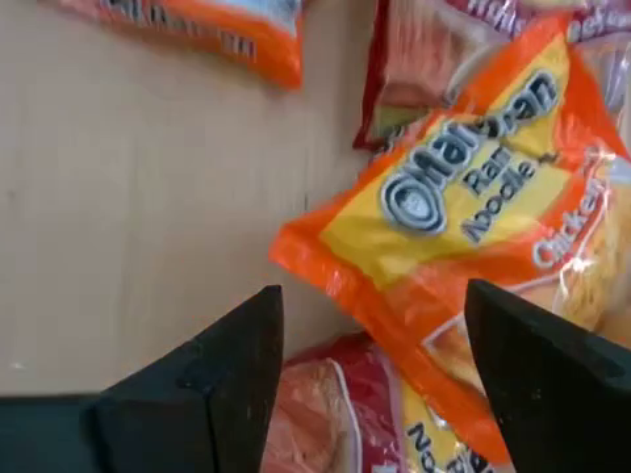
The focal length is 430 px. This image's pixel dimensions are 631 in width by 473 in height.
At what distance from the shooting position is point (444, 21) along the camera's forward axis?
0.526 ft

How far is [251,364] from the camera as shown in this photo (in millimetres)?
77

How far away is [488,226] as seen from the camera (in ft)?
0.46

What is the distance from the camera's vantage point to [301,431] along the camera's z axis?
0.14 metres

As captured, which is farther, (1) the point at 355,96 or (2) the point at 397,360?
(1) the point at 355,96

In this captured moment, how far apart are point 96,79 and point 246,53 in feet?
0.18

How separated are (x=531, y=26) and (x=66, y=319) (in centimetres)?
19.7

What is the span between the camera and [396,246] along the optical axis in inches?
5.36

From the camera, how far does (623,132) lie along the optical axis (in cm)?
21.3

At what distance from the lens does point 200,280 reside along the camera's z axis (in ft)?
0.53

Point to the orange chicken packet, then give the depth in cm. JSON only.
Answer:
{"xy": [488, 237], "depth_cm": 14.0}

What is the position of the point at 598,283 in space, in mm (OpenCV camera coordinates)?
(105, 17, 152)

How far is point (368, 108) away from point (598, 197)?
9.4cm

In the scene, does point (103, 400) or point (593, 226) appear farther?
point (593, 226)

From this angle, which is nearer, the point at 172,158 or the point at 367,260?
the point at 367,260

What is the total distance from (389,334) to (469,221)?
0.05m

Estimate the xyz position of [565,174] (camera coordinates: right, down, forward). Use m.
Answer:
(0.092, -0.023, 0.151)

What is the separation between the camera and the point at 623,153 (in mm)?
166
